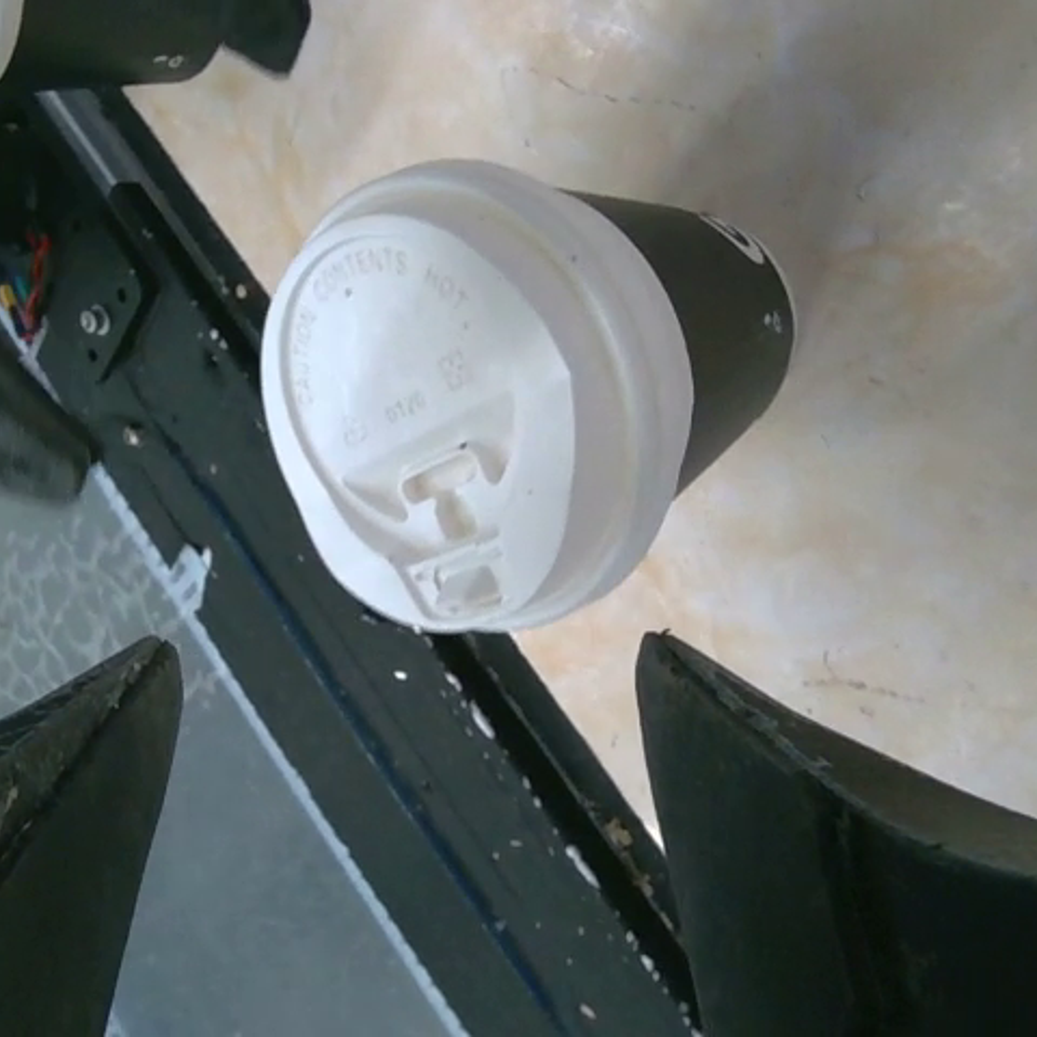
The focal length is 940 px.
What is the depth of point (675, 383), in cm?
15.4
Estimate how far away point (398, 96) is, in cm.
29.9
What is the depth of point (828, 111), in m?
0.224
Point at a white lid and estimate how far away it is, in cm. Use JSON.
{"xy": [474, 357], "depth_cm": 15.8}
